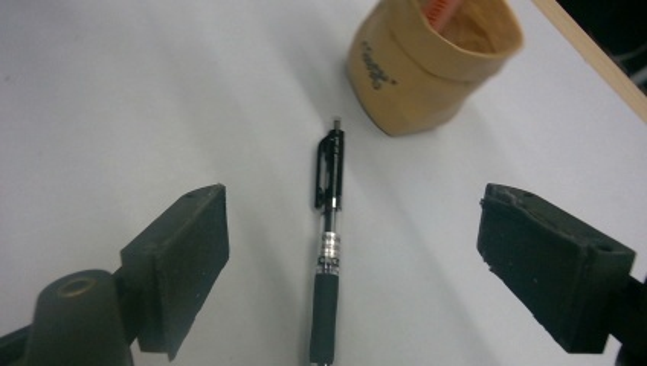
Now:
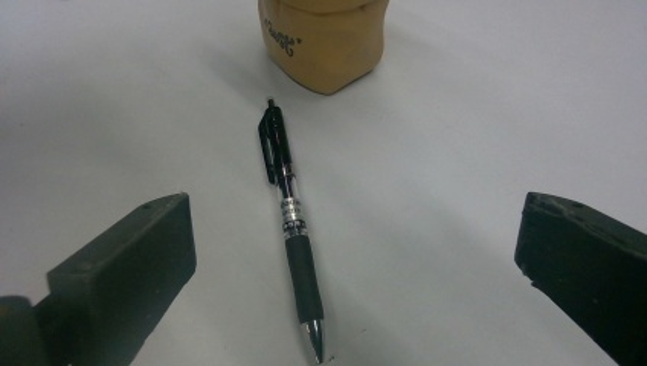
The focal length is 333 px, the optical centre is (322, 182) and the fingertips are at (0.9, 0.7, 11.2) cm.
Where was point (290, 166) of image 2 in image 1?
[339, 199]
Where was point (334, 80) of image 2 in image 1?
[403, 126]
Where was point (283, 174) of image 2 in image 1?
[331, 205]
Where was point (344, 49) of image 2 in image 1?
[428, 107]
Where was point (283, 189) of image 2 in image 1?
[326, 220]
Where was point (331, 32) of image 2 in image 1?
[428, 90]
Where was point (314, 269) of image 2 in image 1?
[336, 310]
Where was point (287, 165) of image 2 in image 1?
[338, 197]
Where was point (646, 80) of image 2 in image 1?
out of view
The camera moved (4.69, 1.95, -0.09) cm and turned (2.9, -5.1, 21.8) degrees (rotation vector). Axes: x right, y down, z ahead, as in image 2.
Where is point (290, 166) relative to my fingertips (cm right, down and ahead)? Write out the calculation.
Match in image 1: (339, 199)
Lens distortion: small
Without the rotation = (339, 199) rotated by (-2.9, 5.1, -21.8) degrees = (377, 203)
Parallax in x = 377 − 290 = 87 px
Pixels from centre = 377 − 322 = 55 px
Depth = (focal length × move right − pixels from centre × move ahead) ÷ parallax = (333 × 4.69 − 55 × (-0.09)) ÷ 87 = (1561.77 − (-4.95)) ÷ 87 = 1566.72 ÷ 87 = 18.0 cm
Right of the camera = (x − centre x) × depth ÷ focal length = (290 − 322) × 18.0 ÷ 333 = -1.7 cm
Down from the camera = (y − centre y) × depth ÷ focal length = (166 − 182) × 18.0 ÷ 333 = -0.9 cm
Offset = (right, down, depth) − fingertips = (-1.7, -0.9, 18.0) − (0.9, 0.7, 11.2) = (-2.6, -1.6, 6.8) cm
If I closed now, would that point be between the fingertips? no
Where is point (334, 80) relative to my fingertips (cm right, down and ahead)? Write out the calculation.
Match in image 1: (403, 126)
Lens distortion: small
Without the rotation = (403, 126) rotated by (-2.9, 5.1, -21.8) degrees = (409, 110)
Parallax in x = 409 − 334 = 75 px
Pixels from centre = 409 − 322 = 87 px
Depth = (focal length × move right − pixels from centre × move ahead) ÷ parallax = (333 × 4.69 − 87 × (-0.09)) ÷ 75 = (1561.77 − (-7.83)) ÷ 75 = 1569.6 ÷ 75 = 20.9 cm
Right of the camera = (x − centre x) × depth ÷ focal length = (334 − 322) × 20.9 ÷ 333 = 0.8 cm
Down from the camera = (y − centre y) × depth ÷ focal length = (80 − 182) × 20.9 ÷ 333 = -6.4 cm
Offset = (right, down, depth) − fingertips = (0.8, -6.4, 20.9) − (0.9, 0.7, 11.2) = (-0.1, -7.1, 9.7) cm
If I closed now, would that point be between the fingertips? no
